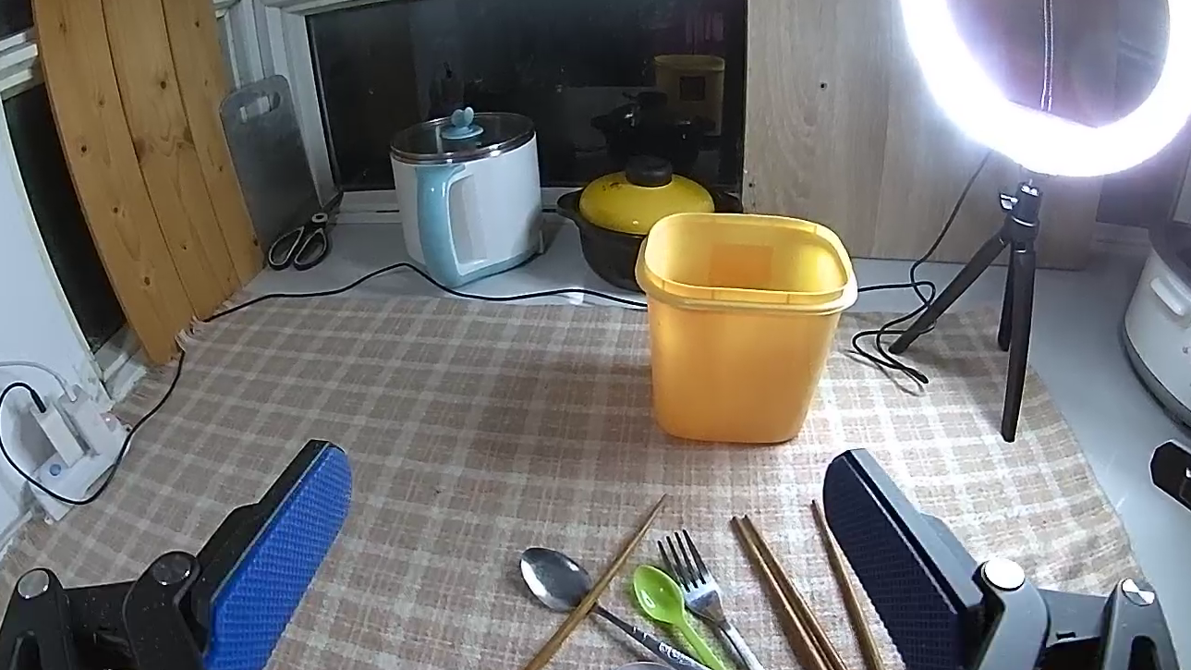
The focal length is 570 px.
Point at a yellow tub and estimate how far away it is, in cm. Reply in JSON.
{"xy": [747, 294], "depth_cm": 33.1}
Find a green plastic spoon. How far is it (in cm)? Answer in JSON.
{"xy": [654, 590], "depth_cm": 30.5}
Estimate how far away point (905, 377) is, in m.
0.456
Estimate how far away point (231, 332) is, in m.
0.556
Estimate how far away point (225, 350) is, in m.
0.527
